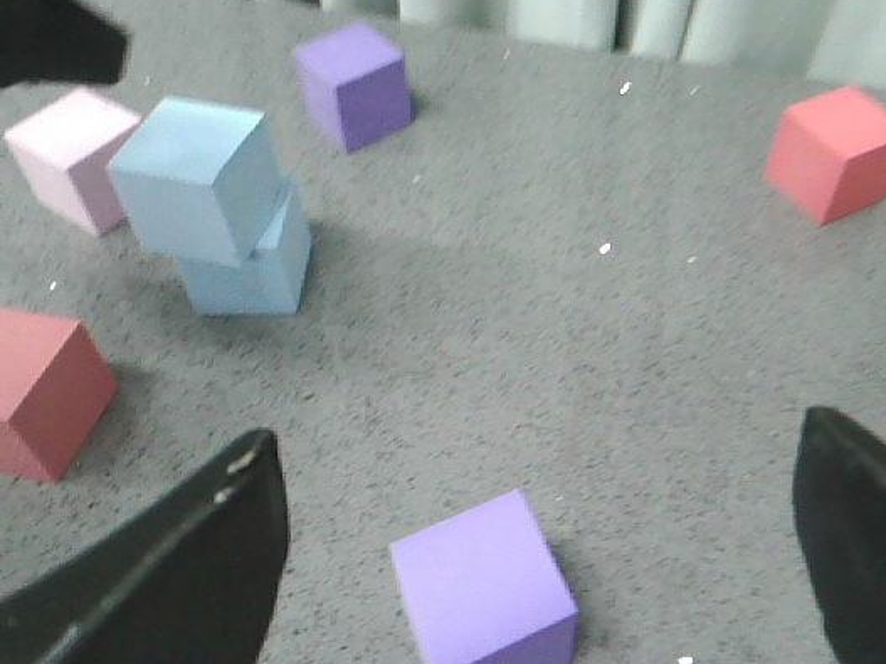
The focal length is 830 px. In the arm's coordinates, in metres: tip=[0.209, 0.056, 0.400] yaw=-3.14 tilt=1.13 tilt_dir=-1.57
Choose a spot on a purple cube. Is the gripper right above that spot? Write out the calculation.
Purple cube: pixel (488, 597)
Where the gripper would land: below the image
Offset right in the image ≈ -0.024 m
Offset up in the image ≈ 0.077 m
Image right, in the arm's axes = (cos(yaw), sin(yaw)) = (cos(-3.14), sin(-3.14)) = (-1.000, -0.002)
Image up, in the arm's axes = (-sin(yaw), cos(yaw)) = (0.002, -1.000)
Move = offset right · image right + offset up · image up = -0.024 · (-1.000, -0.002) + 0.077 · (0.002, -1.000) = (0.024, -0.077) m
New position = tip + move = (0.209, 0.056) + (0.024, -0.077) = (0.233, -0.021) m
Length of the move = √(0.024² + (-0.077)²) = 0.081 m
Lined up (within 0.02 m)? 0.081 ≥ 0.02, so no
